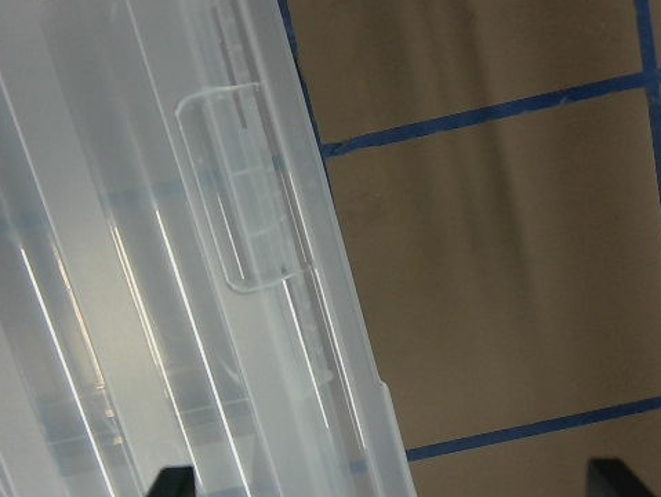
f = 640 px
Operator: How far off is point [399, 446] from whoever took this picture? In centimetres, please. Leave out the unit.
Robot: 27.8
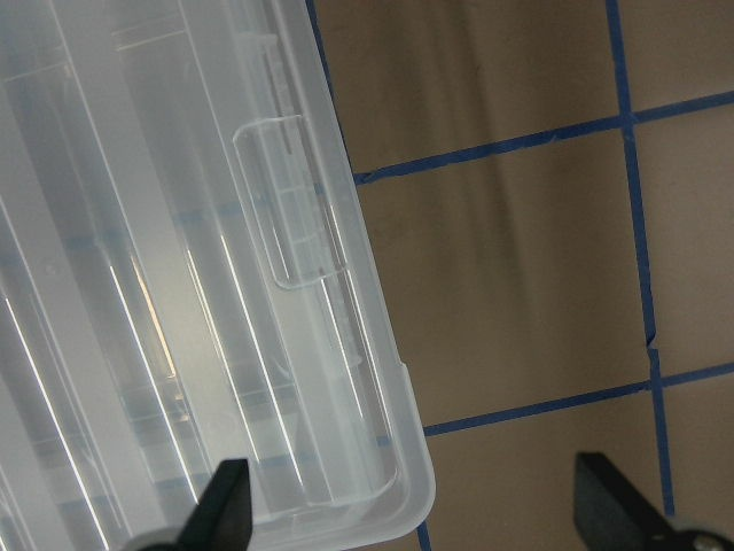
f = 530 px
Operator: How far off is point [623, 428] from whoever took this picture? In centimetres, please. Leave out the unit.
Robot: 50.3
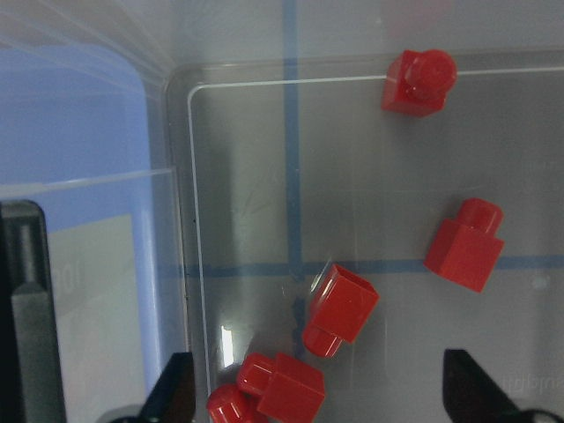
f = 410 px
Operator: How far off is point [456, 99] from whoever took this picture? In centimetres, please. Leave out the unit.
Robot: 28.6
